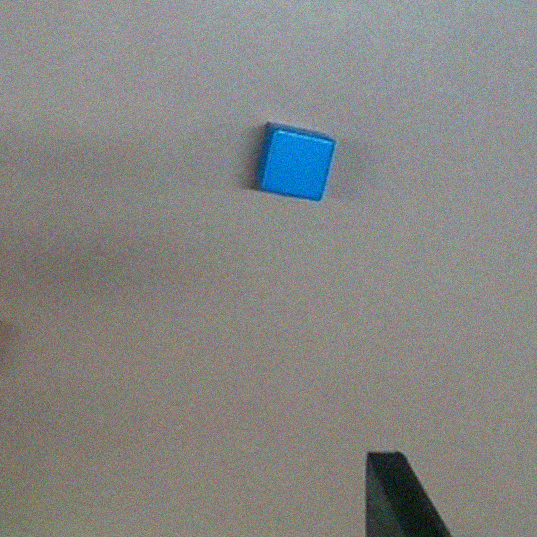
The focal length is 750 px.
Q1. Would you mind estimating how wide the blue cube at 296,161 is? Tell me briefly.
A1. Something like 0.059 metres.

